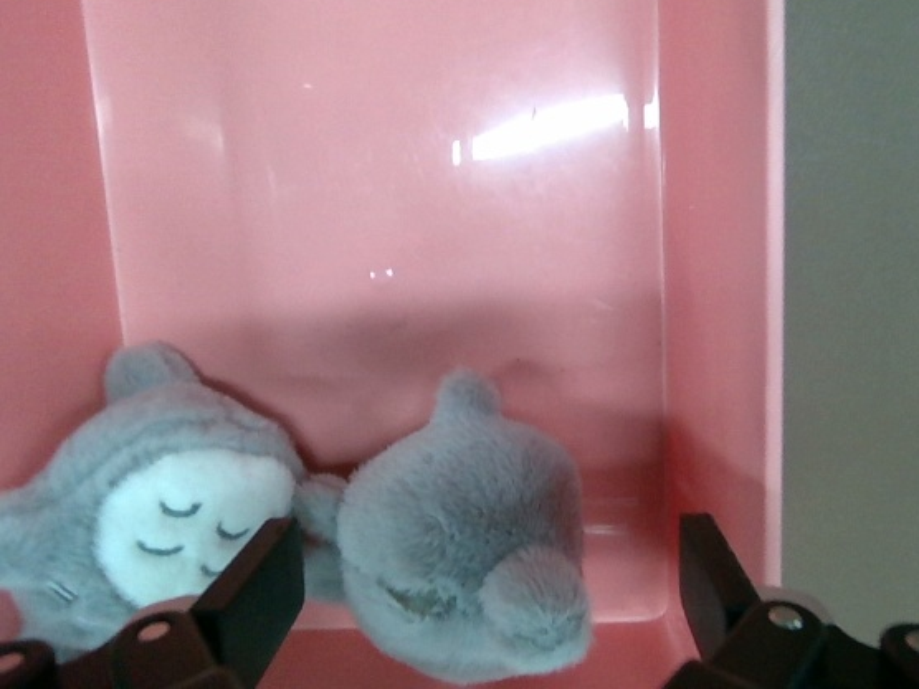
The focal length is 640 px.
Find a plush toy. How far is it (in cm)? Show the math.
Location: (457, 527)
Endpoints: (336, 537), (578, 518)
Size in the image = √((578 - 336)² + (537 - 518)²) = 243 px
Actual size ≈ 7.8 cm
Distance = focal length · actual size / size in the image = 640 · 7.8 / 243 = 20.5 cm
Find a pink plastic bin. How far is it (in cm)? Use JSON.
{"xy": [351, 147], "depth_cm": 24.3}
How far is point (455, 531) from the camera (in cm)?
19.1
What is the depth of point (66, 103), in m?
0.23
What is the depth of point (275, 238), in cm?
24.8
